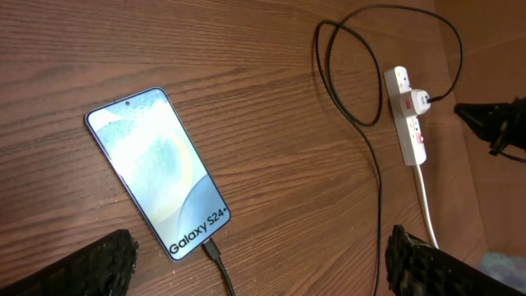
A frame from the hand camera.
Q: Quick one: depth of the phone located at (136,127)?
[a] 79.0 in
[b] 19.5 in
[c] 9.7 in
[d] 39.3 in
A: c
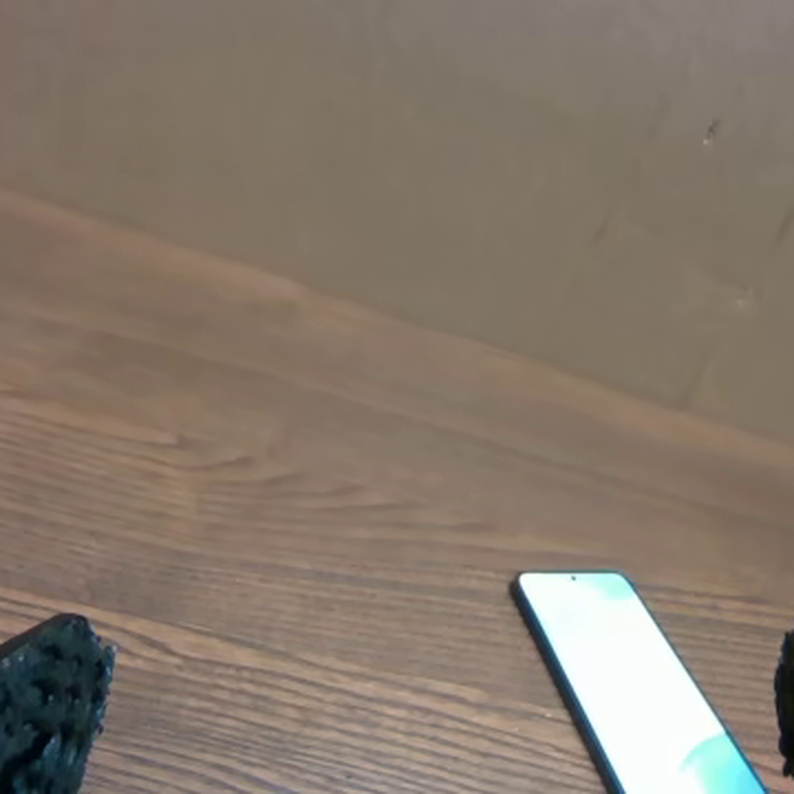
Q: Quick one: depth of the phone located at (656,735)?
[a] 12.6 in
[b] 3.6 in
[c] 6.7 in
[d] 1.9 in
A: a
